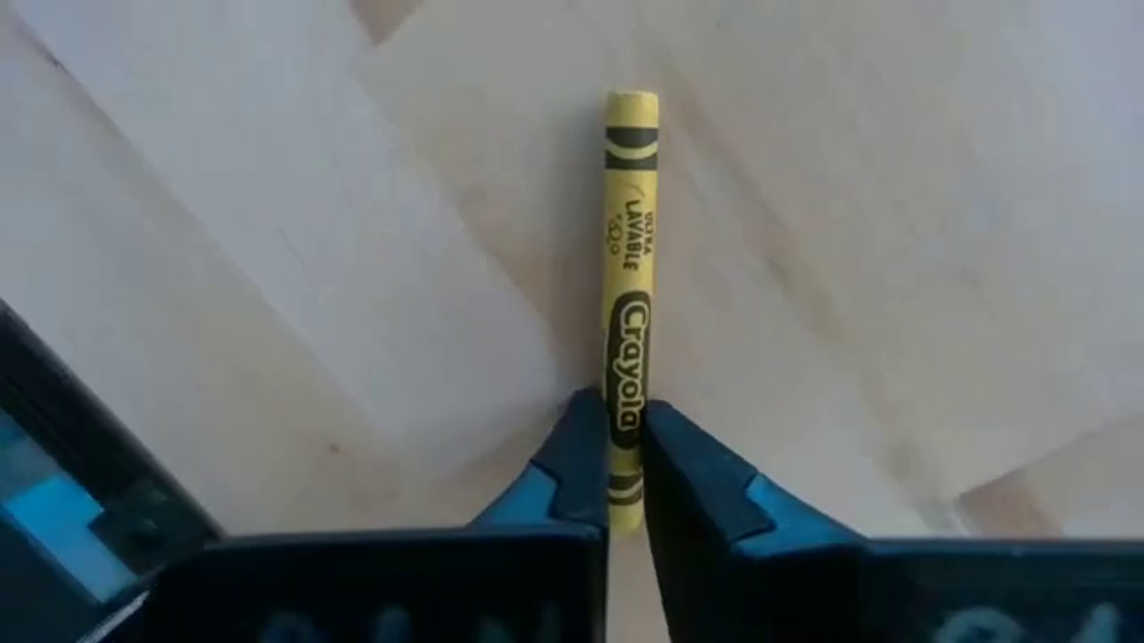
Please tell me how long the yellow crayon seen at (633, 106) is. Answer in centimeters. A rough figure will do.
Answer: 7
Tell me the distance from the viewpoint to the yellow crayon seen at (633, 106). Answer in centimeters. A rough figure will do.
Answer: 8
